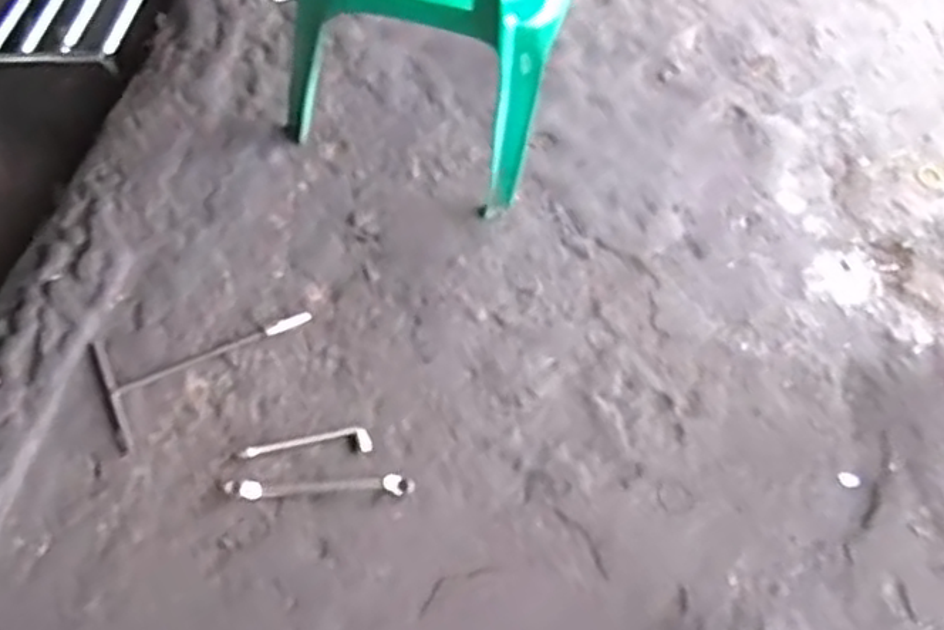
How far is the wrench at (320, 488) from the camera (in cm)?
125.5
